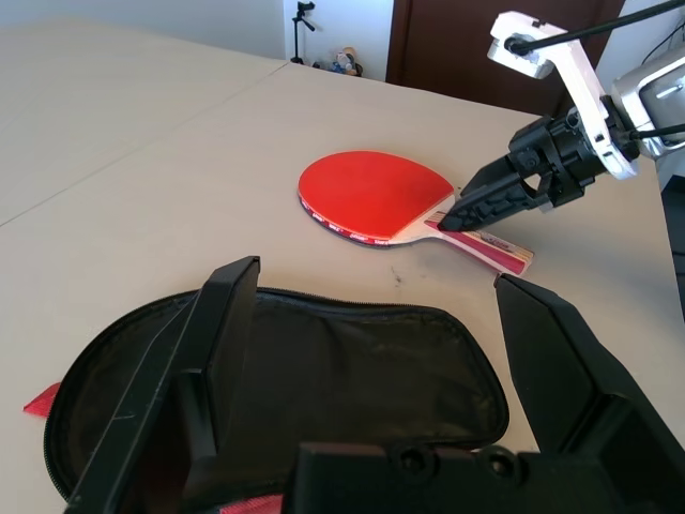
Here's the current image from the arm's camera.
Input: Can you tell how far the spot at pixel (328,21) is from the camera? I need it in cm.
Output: 200.7
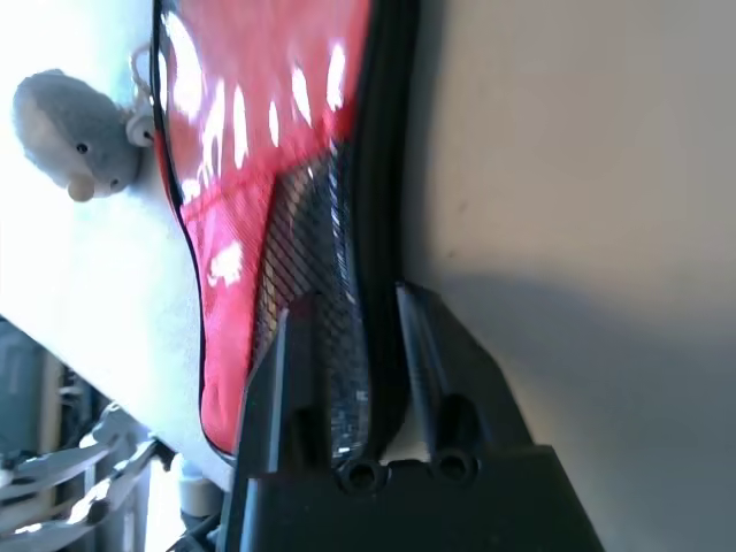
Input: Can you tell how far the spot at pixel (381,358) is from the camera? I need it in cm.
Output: 14.8
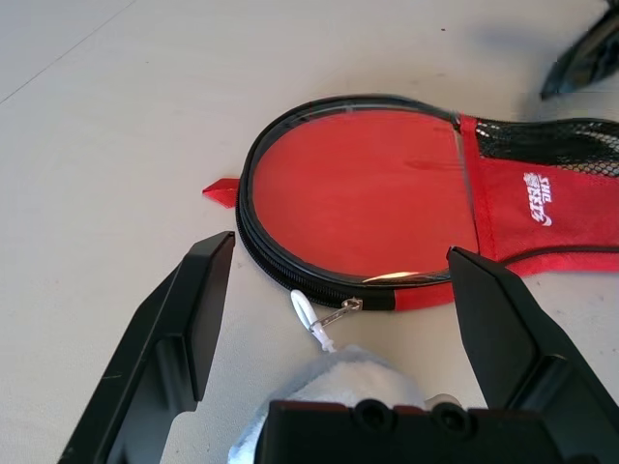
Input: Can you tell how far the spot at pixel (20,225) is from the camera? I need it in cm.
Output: 26.4
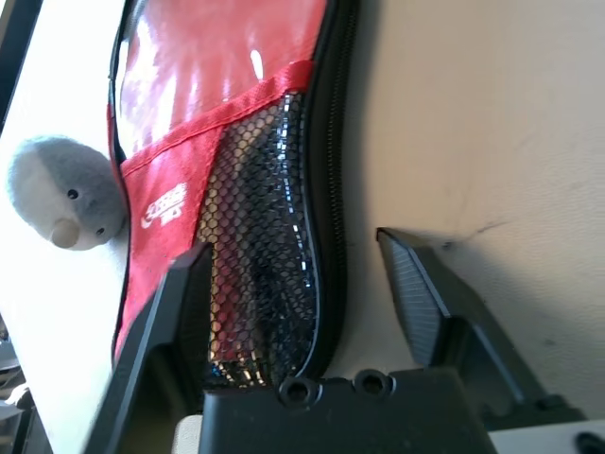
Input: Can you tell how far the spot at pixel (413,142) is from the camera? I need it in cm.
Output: 13.9
